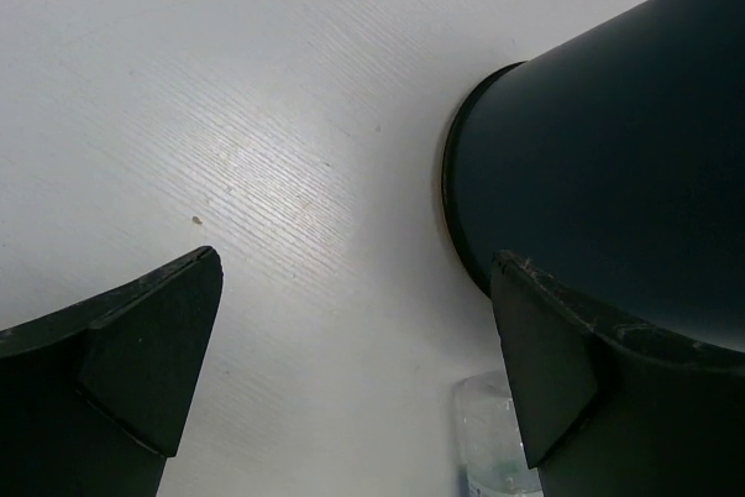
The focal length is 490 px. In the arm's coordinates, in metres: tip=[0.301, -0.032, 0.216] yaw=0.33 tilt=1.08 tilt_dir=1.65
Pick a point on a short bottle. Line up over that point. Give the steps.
Short bottle: at (488, 434)
Spot straight below the gripper: (238, 267)
Offset right in the image ≈ 0.205 m
Offset up in the image ≈ -0.133 m
Image right, in the arm's axes = (cos(yaw), sin(yaw)) = (cos(0.33), sin(0.33)) = (0.946, 0.324)
Image up, in the arm's axes = (-sin(yaw), cos(yaw)) = (-0.324, 0.946)
Move = offset right * image right + offset up * image up = 0.205 * (0.946, 0.324) + (-0.133) * (-0.324, 0.946) = (0.237, -0.059) m
New position = tip + move = (0.301, -0.032) + (0.237, -0.059) = (0.538, -0.091) m
Distance to move = sqrt(0.237^2 + (-0.059)^2) = 0.244 m
Lined up already (within 0.02 m)? 0.244 >= 0.02, so no
